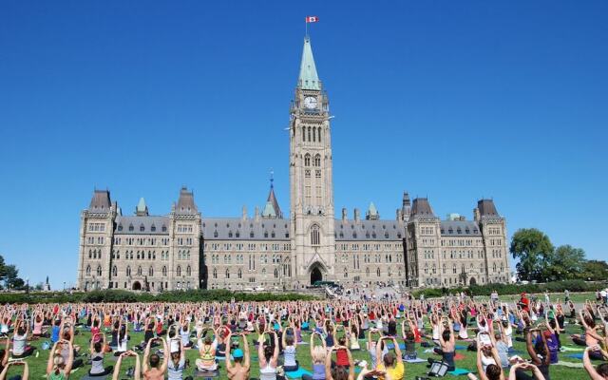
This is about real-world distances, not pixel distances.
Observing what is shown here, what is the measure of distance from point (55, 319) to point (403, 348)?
20159 millimetres

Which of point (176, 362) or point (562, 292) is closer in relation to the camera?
point (176, 362)

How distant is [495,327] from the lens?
2631 cm

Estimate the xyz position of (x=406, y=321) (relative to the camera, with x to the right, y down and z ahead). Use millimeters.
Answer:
(5364, 6911, 28359)

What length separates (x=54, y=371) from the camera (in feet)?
41.0

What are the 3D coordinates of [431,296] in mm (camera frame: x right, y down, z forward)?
(17733, 14833, 74938)

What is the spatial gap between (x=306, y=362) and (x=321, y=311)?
52.1 ft

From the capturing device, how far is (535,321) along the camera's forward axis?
109ft

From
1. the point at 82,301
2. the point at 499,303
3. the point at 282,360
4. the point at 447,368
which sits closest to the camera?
the point at 447,368

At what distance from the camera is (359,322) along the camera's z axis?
31.2m

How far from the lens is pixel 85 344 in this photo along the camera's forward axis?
2864 cm

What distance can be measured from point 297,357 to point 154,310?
25.0 meters

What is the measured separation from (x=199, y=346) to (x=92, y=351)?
11.4ft

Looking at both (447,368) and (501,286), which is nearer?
(447,368)

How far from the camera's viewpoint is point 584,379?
17.3 m

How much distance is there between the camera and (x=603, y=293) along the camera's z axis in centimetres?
4972

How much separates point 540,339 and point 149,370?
11238 mm

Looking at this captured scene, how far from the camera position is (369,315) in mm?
38375

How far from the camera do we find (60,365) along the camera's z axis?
12789 mm

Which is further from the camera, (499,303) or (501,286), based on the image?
(501,286)

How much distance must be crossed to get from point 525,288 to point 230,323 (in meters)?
54.3

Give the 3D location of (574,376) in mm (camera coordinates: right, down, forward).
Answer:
(8900, 6147, 17781)

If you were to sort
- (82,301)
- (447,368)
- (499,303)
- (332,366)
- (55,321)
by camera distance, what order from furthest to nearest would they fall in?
(82,301), (499,303), (55,321), (447,368), (332,366)
